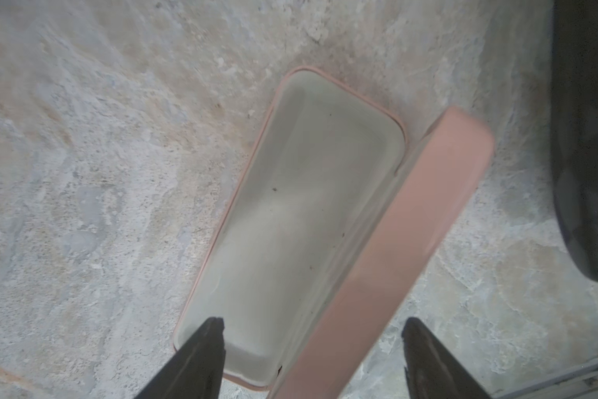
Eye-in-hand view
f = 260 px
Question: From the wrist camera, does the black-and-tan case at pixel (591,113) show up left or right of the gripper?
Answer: Right, as far as I can tell.

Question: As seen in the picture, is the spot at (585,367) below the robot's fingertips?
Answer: Yes.

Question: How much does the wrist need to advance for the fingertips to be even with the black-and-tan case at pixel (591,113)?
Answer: Close to 0.027 metres.

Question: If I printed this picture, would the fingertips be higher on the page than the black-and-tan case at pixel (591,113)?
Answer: No.

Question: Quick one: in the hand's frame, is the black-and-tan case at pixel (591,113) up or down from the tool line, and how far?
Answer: Approximately 0.065 metres up.

